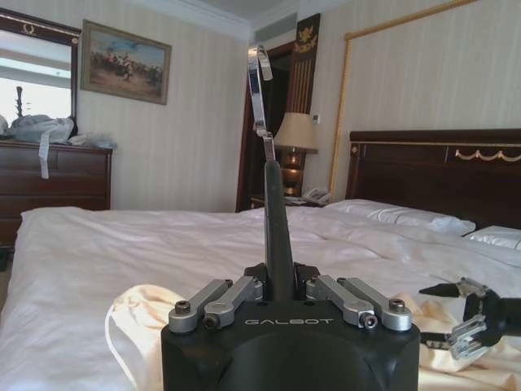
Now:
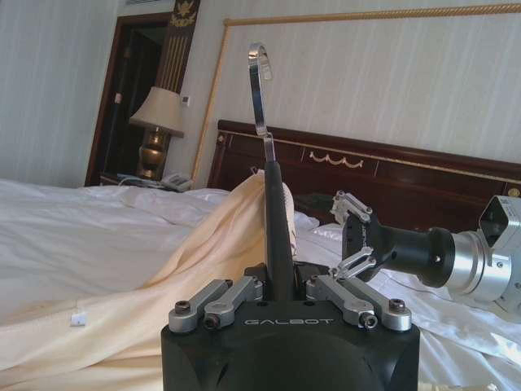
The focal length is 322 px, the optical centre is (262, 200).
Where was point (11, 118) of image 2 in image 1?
[182, 159]
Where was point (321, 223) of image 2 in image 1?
[478, 227]
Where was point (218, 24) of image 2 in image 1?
[339, 41]
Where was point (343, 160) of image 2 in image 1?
[499, 154]
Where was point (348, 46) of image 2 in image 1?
[490, 26]
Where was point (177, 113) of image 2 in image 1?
[310, 132]
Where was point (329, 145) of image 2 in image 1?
[477, 140]
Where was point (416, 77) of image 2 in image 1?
out of view
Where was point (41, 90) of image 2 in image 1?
[199, 132]
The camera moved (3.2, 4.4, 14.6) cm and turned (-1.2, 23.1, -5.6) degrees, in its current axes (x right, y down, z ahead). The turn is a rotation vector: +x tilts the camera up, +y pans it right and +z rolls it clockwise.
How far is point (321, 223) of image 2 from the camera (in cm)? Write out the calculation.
In image 1: (478, 227)
Lens distortion: small
With the camera's turn undone = (478, 227) rotated by (1.2, -23.1, 5.6) degrees = (320, 228)
Disparity in y = 228 - 223 = 5 px, too small to triangulate
Estimated depth ≈ 201.6 cm
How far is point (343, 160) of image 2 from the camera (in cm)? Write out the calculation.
In image 1: (499, 154)
Lens distortion: small
With the camera's turn undone = (499, 154) rotated by (1.2, -23.1, 5.6) degrees = (341, 169)
Disparity in y = 169 - 160 = 9 px, too small to triangulate
Estimated depth ≈ 196.7 cm
